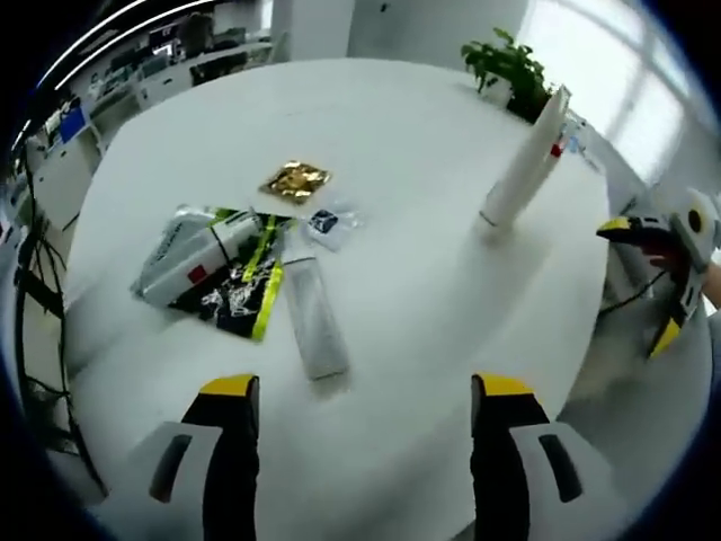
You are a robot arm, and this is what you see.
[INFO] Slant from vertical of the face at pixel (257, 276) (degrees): 87
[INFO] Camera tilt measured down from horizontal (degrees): 59
